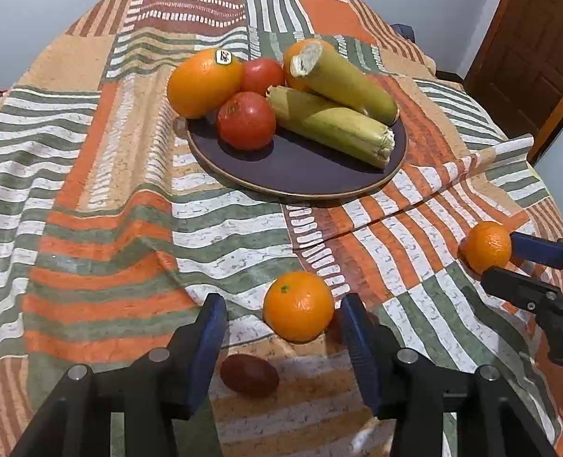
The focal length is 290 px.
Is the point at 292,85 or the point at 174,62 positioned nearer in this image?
the point at 292,85

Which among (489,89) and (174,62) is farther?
(489,89)

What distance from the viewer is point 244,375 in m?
0.12

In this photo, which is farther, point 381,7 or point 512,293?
point 381,7

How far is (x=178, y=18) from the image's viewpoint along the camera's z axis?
323mm

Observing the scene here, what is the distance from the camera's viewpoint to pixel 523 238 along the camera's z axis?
0.502 ft

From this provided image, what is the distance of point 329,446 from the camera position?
4.14 inches

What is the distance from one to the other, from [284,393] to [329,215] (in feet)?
0.39

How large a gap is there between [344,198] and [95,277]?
0.18 metres

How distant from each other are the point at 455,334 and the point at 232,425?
13.7cm

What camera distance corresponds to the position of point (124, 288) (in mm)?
153

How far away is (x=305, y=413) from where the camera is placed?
0.12m

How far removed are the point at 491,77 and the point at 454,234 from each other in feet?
7.10

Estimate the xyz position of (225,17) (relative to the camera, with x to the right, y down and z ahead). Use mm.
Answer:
(-91, -341, 367)

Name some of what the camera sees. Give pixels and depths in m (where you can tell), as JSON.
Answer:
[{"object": "dark round plate", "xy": [298, 171], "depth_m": 0.213}, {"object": "wooden door", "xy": [556, 19]}, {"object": "loose orange", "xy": [298, 307], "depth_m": 0.128}, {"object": "dark red fruit", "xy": [250, 375], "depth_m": 0.118}]

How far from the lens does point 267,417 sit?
115 millimetres

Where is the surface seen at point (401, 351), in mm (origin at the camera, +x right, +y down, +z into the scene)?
(36, 37, 75)

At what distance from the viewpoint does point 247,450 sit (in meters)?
0.10
